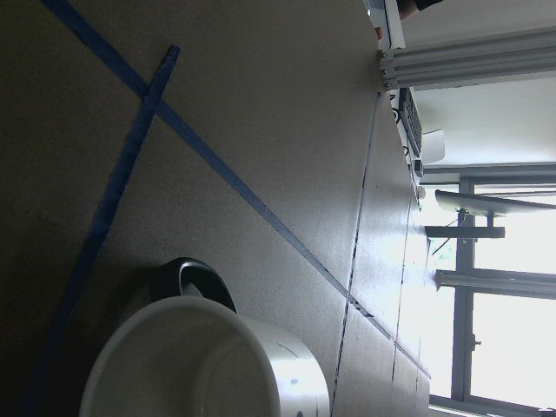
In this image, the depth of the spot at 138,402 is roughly 7.5 inches.
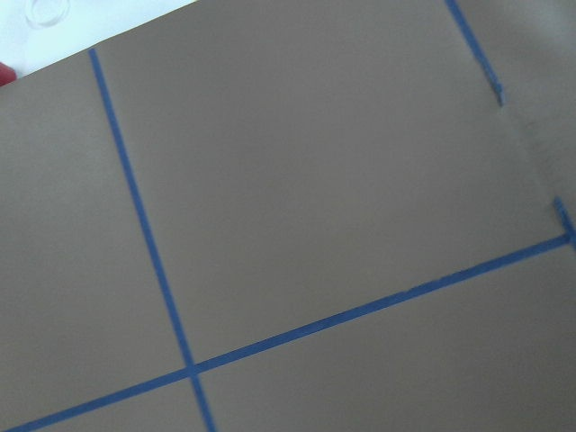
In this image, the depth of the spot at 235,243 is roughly 17.4 inches.
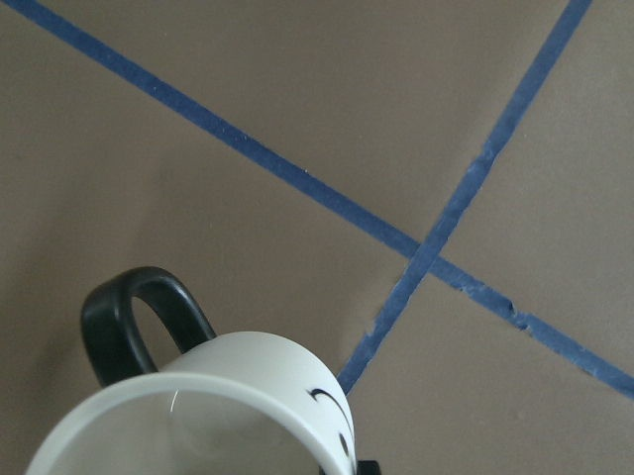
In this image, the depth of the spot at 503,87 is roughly 9.0 inches.
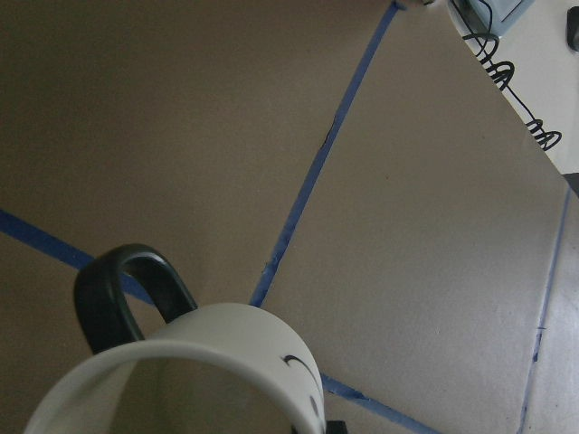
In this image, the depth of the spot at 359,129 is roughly 14.3 inches.
